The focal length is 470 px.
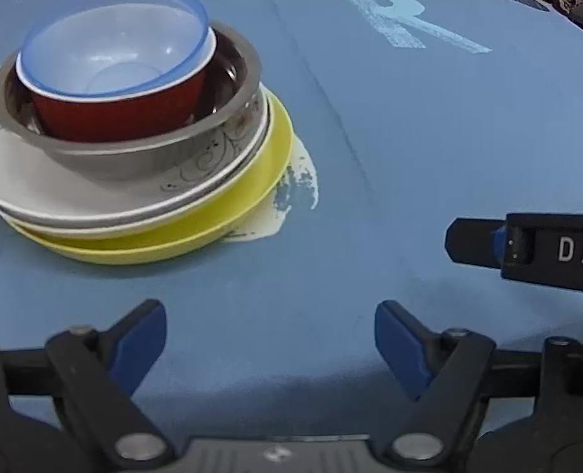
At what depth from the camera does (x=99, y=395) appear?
0.073 metres

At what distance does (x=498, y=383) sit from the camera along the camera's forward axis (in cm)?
9.1

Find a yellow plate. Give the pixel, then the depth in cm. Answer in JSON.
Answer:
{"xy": [261, 172], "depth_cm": 23.9}

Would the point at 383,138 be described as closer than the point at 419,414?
No

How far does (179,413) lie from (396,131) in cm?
22.9

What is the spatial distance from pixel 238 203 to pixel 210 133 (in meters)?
0.036

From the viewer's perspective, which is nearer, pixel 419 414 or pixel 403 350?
pixel 419 414

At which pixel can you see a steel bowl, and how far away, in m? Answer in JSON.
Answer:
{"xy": [153, 147], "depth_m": 0.190}

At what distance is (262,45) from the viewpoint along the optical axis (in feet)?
1.277

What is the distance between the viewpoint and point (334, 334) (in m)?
0.206

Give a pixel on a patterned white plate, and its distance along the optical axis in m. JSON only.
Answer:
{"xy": [14, 169], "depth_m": 0.209}

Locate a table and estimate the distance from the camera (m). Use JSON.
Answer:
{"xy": [394, 166], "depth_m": 0.288}

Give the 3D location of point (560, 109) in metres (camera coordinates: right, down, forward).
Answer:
(0.243, -0.109, 0.365)

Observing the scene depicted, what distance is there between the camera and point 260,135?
0.779ft

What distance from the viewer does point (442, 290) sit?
22.6 centimetres

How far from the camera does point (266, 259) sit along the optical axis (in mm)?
232

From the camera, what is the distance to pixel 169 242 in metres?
0.208

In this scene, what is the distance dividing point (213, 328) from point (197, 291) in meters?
0.021

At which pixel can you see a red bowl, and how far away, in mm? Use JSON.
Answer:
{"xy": [122, 112], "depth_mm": 197}

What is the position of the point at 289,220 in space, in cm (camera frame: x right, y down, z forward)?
(-0.1, -0.9, 25.1)

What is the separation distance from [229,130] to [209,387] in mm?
124

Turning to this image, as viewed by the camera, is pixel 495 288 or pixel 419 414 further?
pixel 495 288
